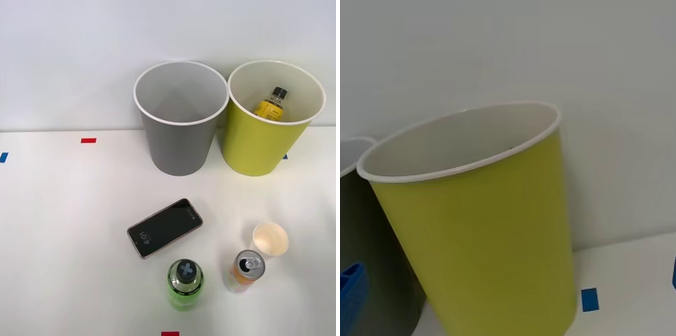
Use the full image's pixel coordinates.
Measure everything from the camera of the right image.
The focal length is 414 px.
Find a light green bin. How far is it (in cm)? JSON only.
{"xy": [481, 255], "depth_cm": 36.6}
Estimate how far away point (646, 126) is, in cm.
51.0
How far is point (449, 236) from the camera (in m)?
0.355
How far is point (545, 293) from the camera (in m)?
0.409
